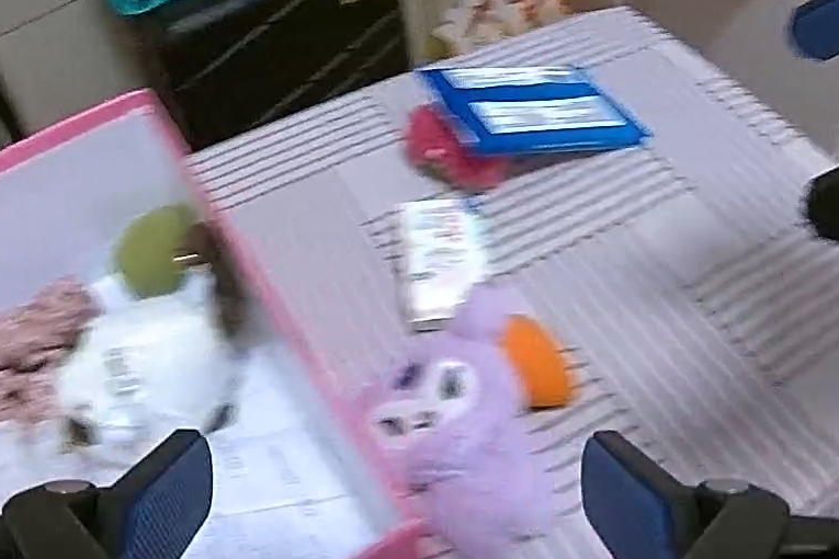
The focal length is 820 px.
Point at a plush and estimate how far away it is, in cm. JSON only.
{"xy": [443, 411], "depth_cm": 33.2}
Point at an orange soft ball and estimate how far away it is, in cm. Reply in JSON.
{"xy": [541, 366], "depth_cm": 35.8}
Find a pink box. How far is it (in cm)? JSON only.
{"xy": [35, 214], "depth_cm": 41.8}
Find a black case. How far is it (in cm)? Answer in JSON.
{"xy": [303, 25], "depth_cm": 102.7}
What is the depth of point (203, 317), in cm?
36.1
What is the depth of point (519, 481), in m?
0.317
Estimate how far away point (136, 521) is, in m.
0.106
